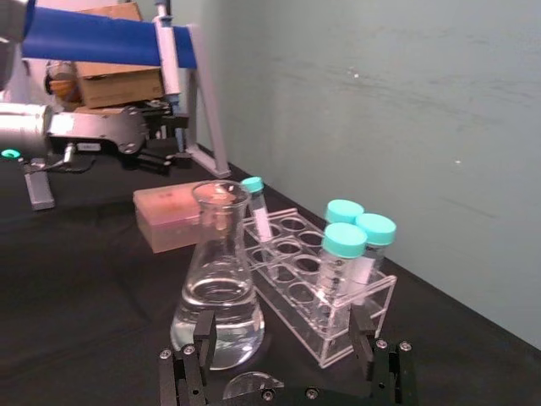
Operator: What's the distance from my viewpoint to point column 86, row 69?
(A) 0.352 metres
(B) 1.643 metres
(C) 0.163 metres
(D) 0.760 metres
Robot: (B)
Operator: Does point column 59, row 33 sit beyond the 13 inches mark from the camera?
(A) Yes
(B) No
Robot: (A)
